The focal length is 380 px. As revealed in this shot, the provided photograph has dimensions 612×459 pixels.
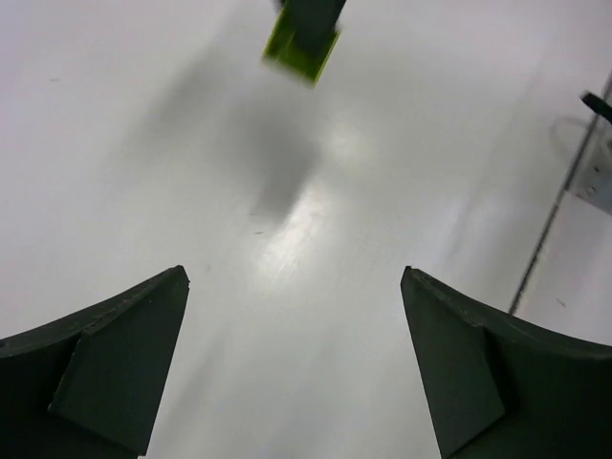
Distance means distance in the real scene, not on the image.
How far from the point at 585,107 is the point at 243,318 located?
0.48 metres

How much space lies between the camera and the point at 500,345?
0.243ft

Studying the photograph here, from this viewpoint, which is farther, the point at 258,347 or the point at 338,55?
the point at 338,55

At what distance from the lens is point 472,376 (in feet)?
0.28

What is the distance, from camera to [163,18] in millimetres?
421

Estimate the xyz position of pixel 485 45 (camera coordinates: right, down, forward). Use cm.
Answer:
(21.7, -22.8, 45.8)

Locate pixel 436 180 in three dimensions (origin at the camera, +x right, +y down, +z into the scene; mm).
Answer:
(141, -55, 414)

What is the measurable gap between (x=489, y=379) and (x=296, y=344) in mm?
301

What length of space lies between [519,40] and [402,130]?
8.13 inches

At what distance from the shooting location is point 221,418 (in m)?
0.34

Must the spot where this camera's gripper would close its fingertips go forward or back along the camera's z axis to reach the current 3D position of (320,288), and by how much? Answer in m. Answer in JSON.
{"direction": "forward", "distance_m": 0.228}

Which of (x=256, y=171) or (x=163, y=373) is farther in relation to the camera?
(x=256, y=171)

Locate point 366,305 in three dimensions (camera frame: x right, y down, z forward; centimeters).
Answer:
(5.8, 7.6, 37.9)

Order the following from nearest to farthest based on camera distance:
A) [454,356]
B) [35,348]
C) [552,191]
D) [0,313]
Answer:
[35,348] → [454,356] → [0,313] → [552,191]

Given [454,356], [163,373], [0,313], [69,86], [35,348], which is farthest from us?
[69,86]

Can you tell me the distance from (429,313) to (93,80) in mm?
432

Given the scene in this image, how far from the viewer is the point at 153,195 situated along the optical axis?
379 mm

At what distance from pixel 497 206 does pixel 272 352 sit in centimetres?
29.1

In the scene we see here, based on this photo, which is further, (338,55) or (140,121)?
(338,55)

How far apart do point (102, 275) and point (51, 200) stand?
0.09 meters

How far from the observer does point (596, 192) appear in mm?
426

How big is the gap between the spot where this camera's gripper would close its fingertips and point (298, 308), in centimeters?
23.0

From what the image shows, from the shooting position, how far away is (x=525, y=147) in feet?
1.43

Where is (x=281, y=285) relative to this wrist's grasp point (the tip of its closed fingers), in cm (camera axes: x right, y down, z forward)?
(-2.1, 3.7, 22.5)

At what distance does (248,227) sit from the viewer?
1.255ft

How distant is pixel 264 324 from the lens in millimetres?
365

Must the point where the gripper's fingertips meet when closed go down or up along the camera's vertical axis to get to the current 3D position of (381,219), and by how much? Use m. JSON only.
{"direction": "up", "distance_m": 0.030}
